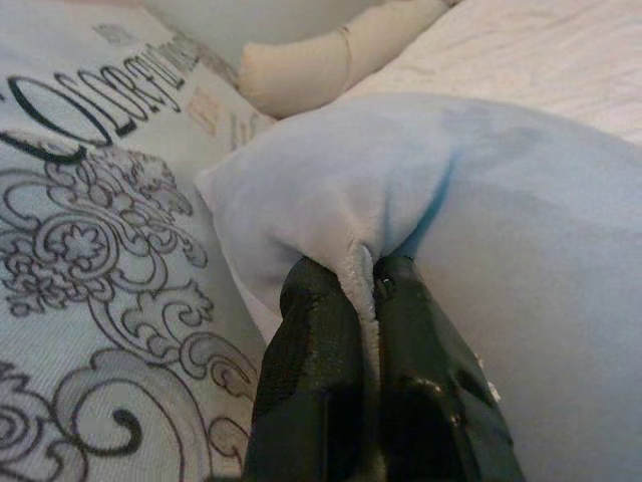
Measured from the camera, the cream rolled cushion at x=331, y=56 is 89.8 centimetres away.
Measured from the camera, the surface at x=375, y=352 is 7.1 centimetres away.
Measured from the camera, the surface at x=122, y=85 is 32.2 centimetres away.
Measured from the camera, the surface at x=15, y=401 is 10.2 centimetres away.
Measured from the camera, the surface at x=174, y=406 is 13.4 centimetres away.
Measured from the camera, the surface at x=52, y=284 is 13.6 centimetres away.
